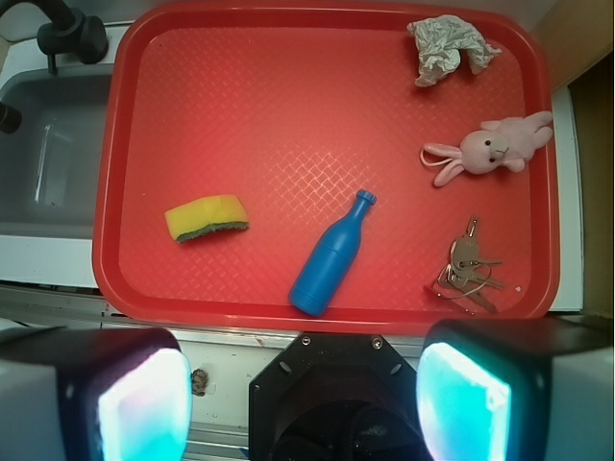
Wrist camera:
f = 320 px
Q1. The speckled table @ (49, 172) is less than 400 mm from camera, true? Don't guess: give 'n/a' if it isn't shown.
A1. n/a

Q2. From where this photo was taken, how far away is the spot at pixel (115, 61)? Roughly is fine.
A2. 300 mm

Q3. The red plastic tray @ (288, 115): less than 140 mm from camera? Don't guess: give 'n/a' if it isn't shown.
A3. No

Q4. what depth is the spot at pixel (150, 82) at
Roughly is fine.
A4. 305 mm

